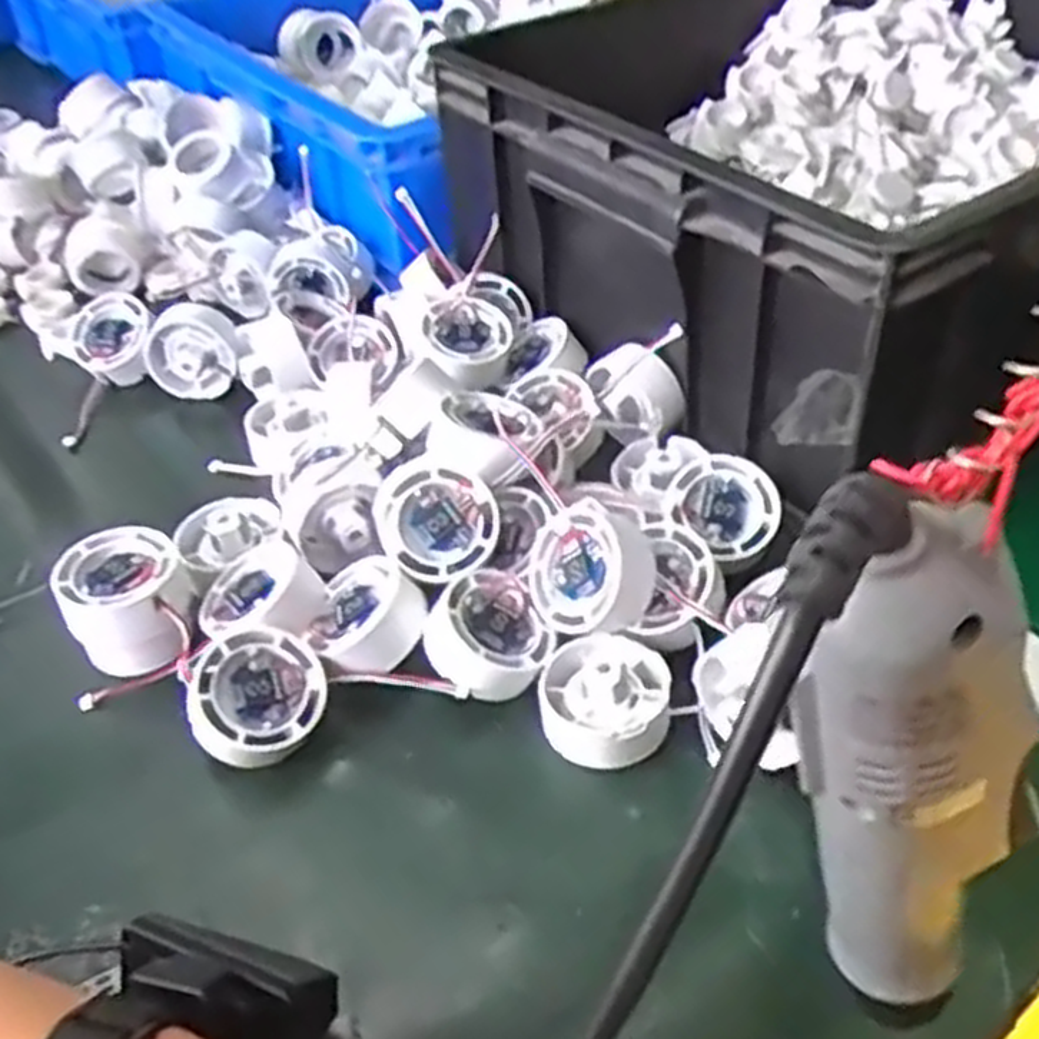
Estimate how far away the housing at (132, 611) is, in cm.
48.8
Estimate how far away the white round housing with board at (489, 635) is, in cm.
46.5
